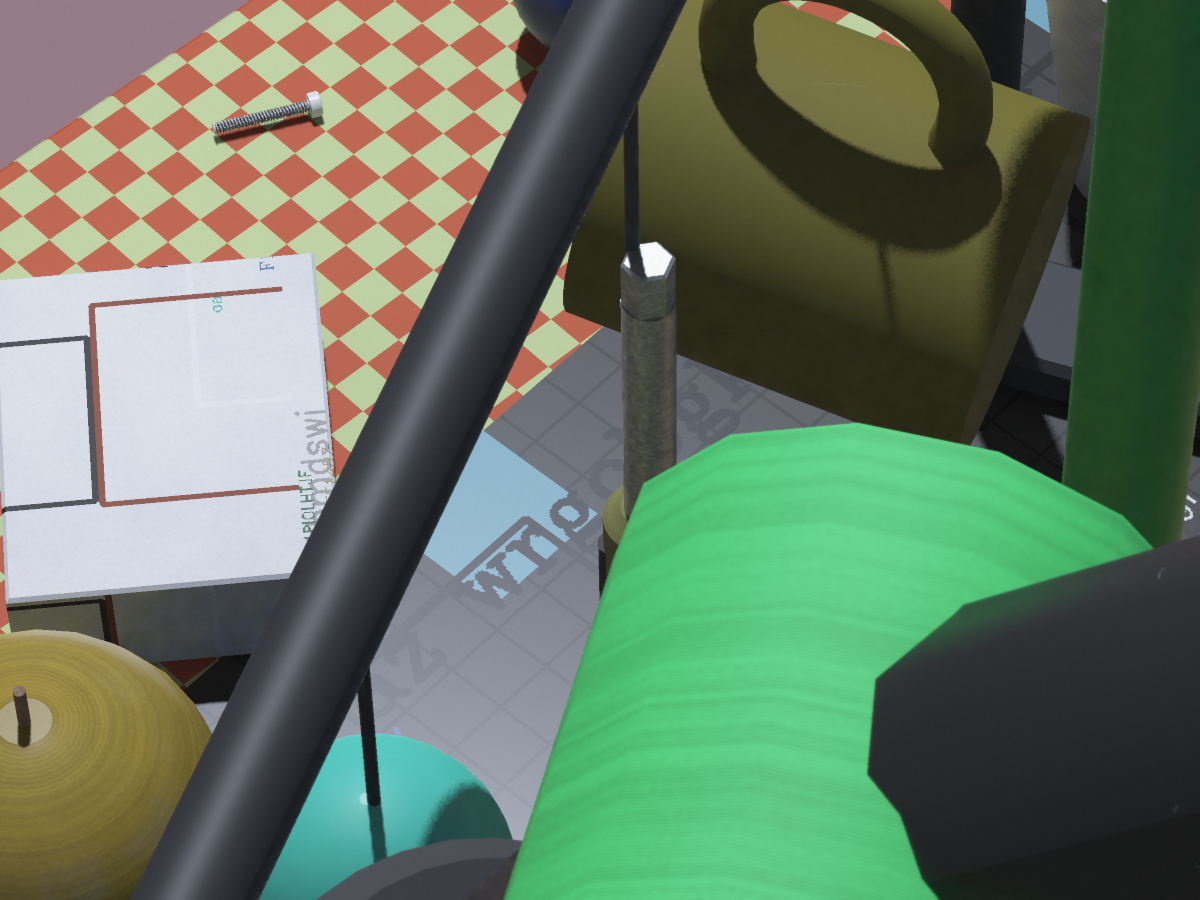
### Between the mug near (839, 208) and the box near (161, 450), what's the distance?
Approximately 20.9 centimeters.

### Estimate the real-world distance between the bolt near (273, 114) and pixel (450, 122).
Just about 4.0 centimeters.

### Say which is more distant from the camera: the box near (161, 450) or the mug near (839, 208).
It would be the box.

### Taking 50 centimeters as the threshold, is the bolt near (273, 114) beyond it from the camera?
Yes.

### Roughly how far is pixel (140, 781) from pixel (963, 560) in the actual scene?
59.8 centimeters

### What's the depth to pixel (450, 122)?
Roughly 120.2 centimeters.

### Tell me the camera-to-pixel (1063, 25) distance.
Close to 113.8 centimeters.

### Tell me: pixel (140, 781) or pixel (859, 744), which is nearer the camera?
Pixel (859, 744), by the look of it.

